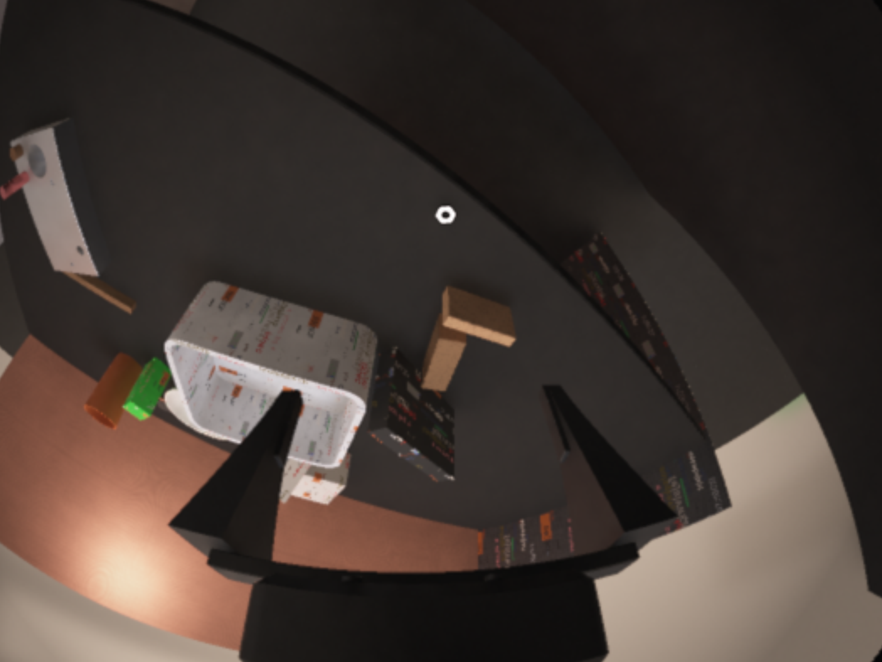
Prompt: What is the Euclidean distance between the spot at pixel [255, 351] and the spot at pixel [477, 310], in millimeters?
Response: roughly 211 millimetres

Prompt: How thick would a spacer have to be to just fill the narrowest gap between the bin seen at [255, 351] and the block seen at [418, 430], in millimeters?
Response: roughly 7 millimetres

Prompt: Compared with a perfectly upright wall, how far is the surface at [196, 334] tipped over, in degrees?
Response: roughly 1°

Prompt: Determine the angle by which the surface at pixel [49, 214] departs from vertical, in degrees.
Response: roughly 90°

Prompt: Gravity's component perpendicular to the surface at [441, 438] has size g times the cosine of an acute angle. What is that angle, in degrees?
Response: roughly 90°

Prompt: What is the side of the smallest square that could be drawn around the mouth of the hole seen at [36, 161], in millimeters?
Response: roughly 42 millimetres

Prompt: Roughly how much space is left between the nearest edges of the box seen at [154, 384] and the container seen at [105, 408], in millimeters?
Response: roughly 17 millimetres

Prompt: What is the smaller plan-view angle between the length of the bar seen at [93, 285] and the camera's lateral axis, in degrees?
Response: roughly 37°

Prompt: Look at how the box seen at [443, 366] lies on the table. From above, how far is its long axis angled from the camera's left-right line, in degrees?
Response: roughly 76°

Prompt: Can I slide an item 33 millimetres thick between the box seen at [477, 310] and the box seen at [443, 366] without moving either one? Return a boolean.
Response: false

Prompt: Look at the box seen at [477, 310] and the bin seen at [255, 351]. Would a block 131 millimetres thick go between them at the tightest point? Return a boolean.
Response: false

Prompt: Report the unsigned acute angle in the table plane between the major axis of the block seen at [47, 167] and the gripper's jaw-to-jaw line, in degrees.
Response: roughly 79°

